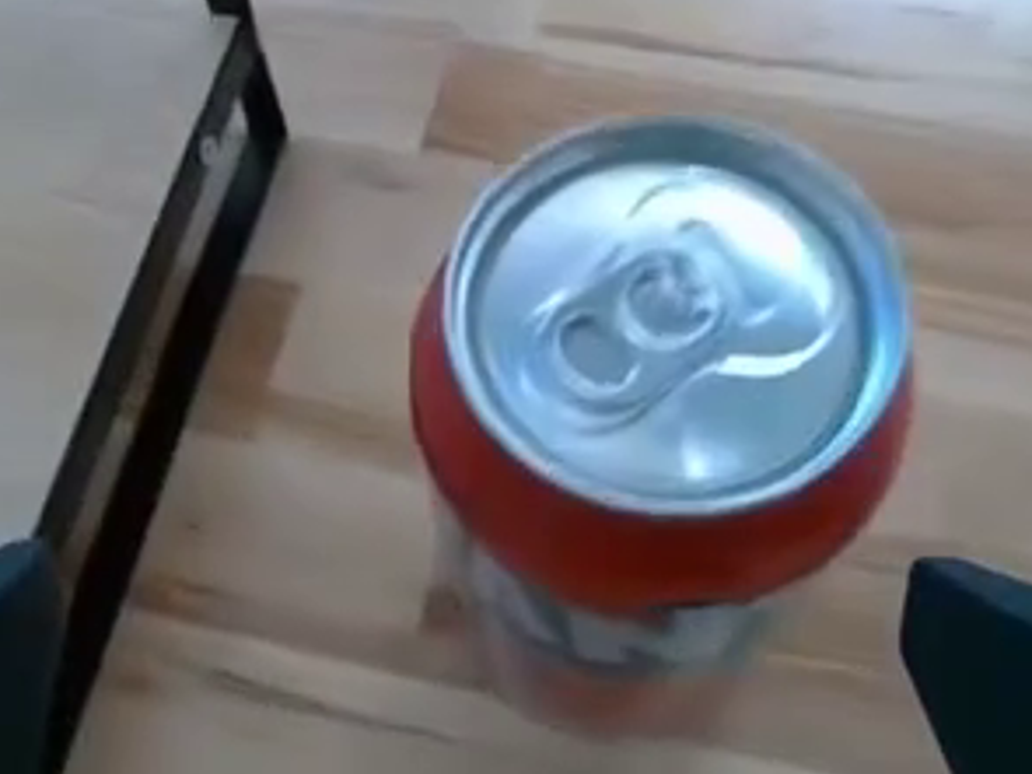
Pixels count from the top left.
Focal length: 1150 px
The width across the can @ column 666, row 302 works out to 5.9 centimetres.
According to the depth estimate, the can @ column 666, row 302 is 13.9 centimetres from the camera.
